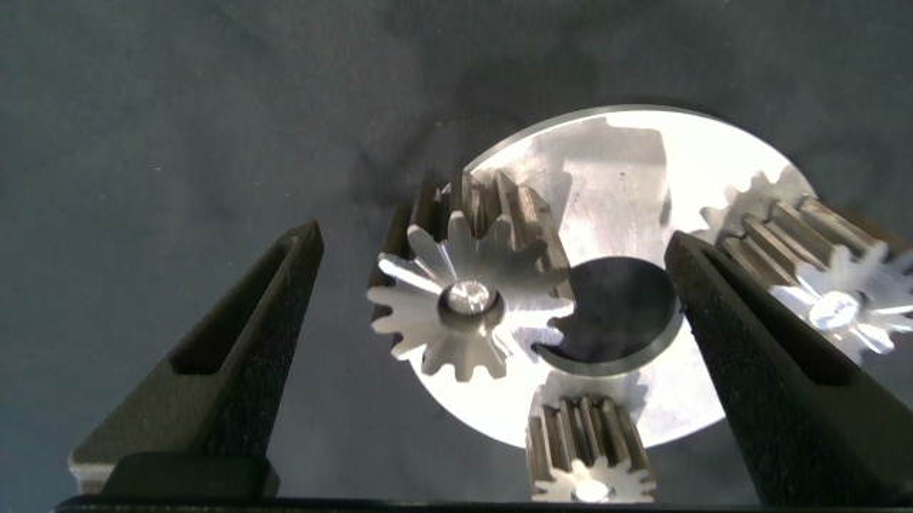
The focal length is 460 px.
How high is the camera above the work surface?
Approx. 12.9 cm

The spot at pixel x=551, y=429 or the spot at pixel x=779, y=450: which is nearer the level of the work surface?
The spot at pixel x=551, y=429

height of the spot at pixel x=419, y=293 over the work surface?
Approx. 4.0 cm

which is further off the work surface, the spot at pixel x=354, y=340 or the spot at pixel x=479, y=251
The spot at pixel x=479, y=251

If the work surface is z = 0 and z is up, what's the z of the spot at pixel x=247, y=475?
Approx. 9.1 cm

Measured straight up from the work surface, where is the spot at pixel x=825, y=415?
Approx. 7.8 cm

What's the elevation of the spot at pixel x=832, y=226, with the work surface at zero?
Approx. 2.6 cm

